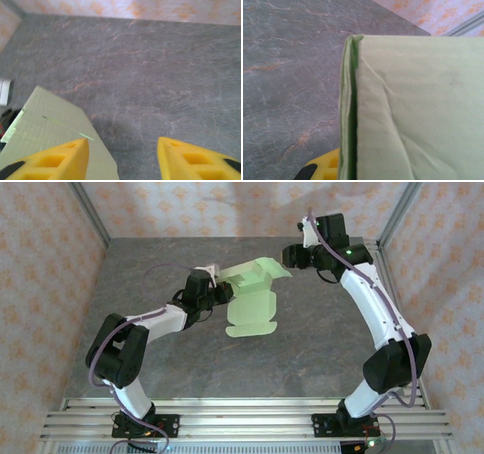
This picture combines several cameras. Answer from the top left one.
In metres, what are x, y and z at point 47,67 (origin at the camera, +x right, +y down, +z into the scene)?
(-0.268, -0.076, 0.524)

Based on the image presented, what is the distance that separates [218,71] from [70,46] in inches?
18.35

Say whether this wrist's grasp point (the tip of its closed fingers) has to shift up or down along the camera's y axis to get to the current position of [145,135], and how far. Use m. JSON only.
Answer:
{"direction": "down", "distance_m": 0.077}

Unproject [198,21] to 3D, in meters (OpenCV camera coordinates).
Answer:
(0.215, -0.191, 0.412)

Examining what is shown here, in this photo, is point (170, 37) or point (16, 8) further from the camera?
point (16, 8)

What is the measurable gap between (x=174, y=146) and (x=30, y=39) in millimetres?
714

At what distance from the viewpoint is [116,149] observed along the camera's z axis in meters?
0.358

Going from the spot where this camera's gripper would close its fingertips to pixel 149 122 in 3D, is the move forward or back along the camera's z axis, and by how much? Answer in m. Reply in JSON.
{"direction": "forward", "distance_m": 0.266}

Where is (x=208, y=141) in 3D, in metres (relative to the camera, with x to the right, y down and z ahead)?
(0.185, 0.114, 0.311)

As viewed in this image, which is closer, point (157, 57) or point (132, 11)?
point (157, 57)

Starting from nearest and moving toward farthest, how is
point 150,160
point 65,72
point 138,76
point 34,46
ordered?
point 150,160 < point 138,76 < point 65,72 < point 34,46

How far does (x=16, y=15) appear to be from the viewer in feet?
2.230

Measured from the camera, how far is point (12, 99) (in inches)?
20.41

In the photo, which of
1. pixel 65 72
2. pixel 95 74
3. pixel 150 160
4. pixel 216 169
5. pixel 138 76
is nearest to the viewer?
pixel 216 169

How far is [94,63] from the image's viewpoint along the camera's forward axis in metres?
0.470

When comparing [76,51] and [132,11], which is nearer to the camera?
[132,11]

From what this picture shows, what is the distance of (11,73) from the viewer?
569 mm

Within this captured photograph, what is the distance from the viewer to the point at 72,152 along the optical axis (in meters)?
0.072

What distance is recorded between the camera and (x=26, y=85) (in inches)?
20.63

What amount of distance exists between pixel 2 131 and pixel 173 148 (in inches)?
9.85

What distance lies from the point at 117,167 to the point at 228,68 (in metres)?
0.353

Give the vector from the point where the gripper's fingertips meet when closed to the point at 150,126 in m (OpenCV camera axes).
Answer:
(0.067, 0.057, 0.262)

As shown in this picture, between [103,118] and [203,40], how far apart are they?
343 mm

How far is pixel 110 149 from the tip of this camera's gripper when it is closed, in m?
0.295

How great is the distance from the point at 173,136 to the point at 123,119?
5.00 inches

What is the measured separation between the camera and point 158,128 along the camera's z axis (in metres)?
0.348

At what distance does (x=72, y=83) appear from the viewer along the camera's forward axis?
46.7 centimetres
